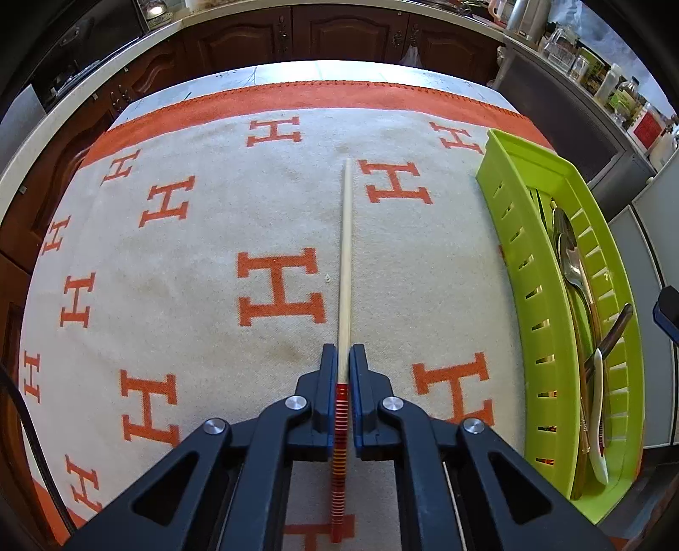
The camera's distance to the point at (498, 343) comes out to 134 mm.
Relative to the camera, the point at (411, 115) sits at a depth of 217 mm.
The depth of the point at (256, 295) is 138 mm.
